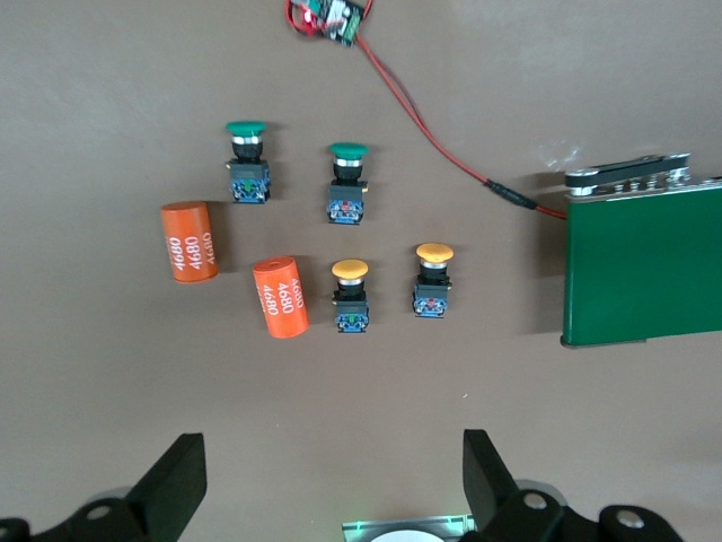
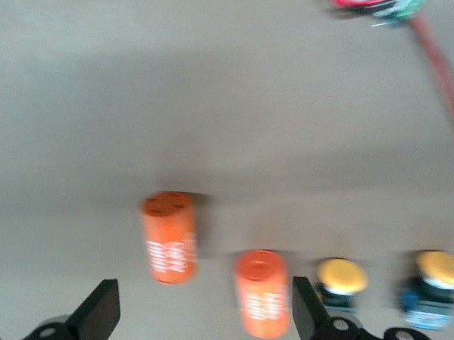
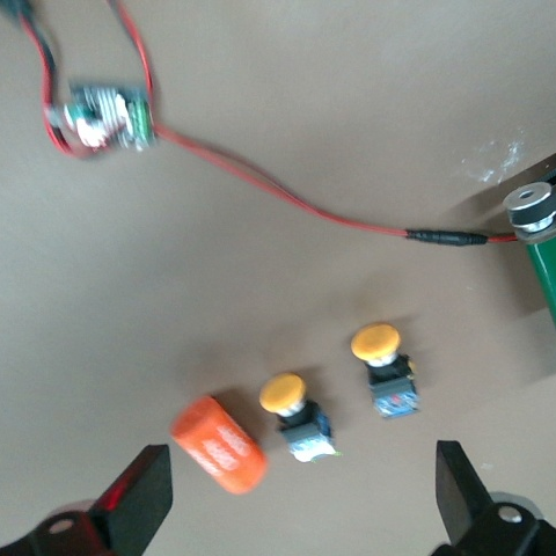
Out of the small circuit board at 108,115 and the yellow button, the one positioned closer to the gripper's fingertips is the yellow button.
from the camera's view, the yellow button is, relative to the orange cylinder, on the right.
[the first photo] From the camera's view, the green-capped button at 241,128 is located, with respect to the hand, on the left.
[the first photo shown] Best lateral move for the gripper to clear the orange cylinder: right.
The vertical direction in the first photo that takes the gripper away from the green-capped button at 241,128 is down.
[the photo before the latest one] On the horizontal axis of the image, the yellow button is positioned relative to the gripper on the right.
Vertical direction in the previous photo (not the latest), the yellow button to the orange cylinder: up.
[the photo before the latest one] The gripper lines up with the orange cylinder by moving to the left.
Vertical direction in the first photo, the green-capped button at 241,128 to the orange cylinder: down.
